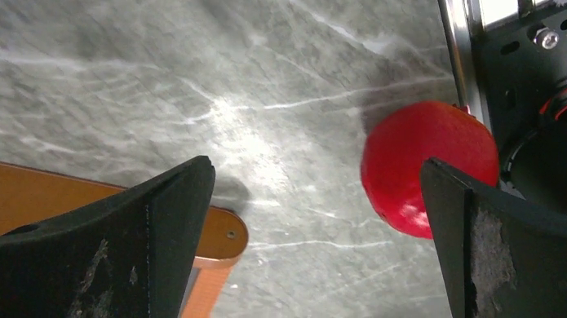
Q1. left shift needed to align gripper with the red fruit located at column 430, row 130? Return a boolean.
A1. False

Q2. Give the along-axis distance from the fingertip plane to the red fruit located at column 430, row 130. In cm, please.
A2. 2.7

